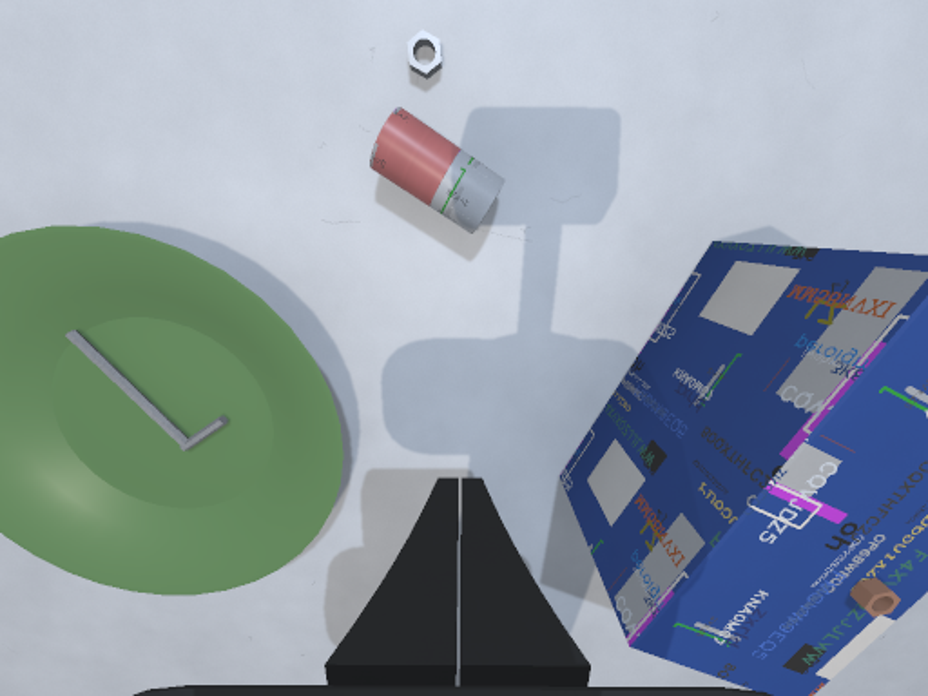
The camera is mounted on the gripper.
Quick one: depth of the nut at column 874, row 597, in centimetres?
Answer:
11.9 centimeters
How far does the arm still need to advance before the fingertips are even with the hex key at column 140, row 397, in centimetres?
Answer:
6.5 centimeters
In which lateral direction, left or right, does the box at column 765, row 464 sit relative to the gripper?
Answer:
right
